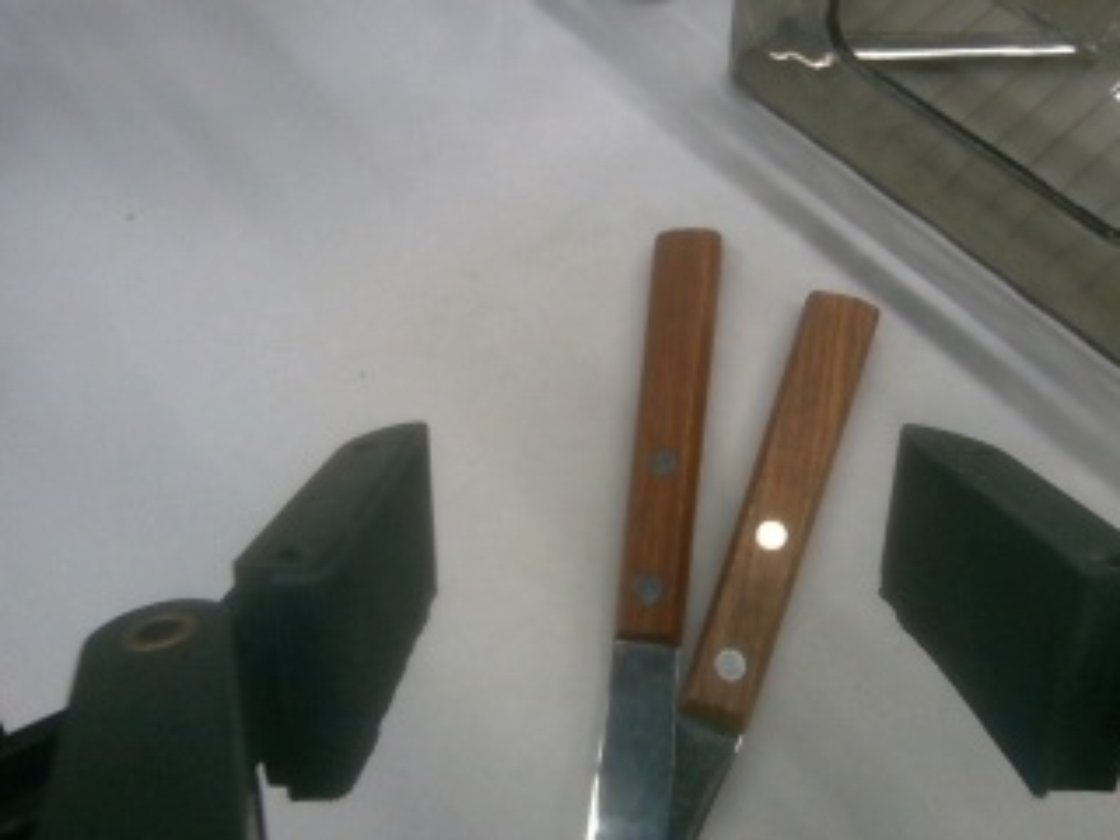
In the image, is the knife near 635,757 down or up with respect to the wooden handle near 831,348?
down
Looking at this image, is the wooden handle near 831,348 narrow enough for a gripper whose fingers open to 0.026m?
yes
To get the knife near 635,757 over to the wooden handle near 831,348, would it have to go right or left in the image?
right
